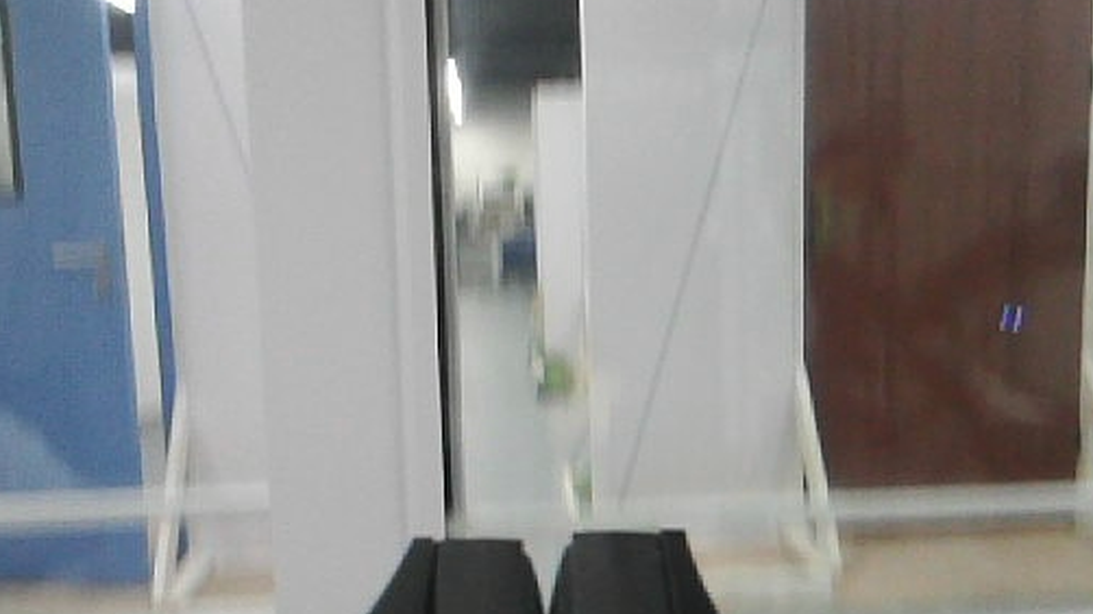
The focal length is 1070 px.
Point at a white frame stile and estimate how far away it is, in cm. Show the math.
Pixel: (340, 253)
Edges: (261, 281), (437, 272)
Apparent span = sqrt((437 - 261)^2 + (281 - 272)^2) = 176 px
True span ≈ 7.6 cm
Depth = focal length * true span / apparent span = 1070 * 7.6 / 176 = 46.2 cm
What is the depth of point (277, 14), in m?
0.433
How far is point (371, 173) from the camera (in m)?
0.450
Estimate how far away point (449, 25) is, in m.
0.491
